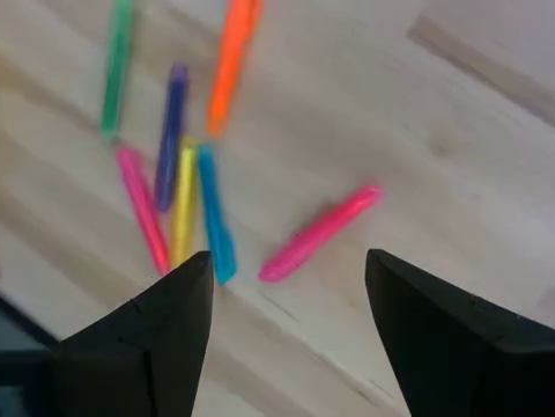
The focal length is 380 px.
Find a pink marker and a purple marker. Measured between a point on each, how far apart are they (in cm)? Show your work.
Pink marker: at (322, 231), depth ≈ 21.4 cm
Purple marker: at (177, 75), depth ≈ 21.9 cm
Gap in the image plane ≈ 12.2 cm
Depth gap = 21.9 − 21.4 = 0.5 cm
Straight-line distance = √(gap in the image plane² + depth gap²) = √(12.2² + 0.5²) = 12.2 cm
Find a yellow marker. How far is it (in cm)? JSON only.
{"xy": [185, 204], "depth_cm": 23.6}
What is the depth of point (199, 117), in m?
0.222
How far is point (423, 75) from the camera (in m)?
0.182
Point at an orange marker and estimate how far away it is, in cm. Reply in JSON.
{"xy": [234, 50], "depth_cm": 20.1}
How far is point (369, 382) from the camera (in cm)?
23.9
